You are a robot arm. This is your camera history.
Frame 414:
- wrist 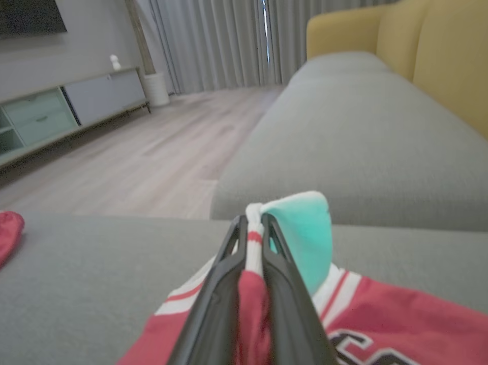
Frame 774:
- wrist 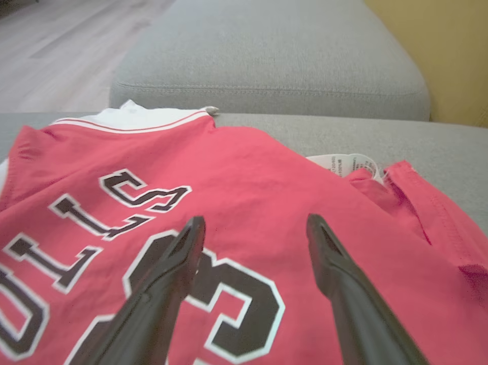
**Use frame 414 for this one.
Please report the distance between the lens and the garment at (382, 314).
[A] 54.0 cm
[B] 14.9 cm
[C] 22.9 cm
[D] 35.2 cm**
[B] 14.9 cm

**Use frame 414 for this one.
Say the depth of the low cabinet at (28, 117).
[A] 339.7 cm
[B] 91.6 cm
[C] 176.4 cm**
[C] 176.4 cm

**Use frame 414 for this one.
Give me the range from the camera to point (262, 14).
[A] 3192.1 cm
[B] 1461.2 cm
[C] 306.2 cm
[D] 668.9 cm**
[C] 306.2 cm

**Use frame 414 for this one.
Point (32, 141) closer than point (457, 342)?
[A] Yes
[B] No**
[B] No

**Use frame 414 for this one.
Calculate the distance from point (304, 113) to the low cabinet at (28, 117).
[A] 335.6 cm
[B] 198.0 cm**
[B] 198.0 cm

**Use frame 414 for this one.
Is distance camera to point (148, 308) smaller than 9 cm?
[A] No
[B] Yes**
[A] No

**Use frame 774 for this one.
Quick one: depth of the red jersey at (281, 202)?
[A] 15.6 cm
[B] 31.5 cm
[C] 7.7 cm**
[A] 15.6 cm

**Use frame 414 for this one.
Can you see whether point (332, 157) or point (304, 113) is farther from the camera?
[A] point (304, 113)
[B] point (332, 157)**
[A] point (304, 113)

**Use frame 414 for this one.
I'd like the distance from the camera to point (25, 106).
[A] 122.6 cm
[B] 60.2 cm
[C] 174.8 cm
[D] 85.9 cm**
[C] 174.8 cm

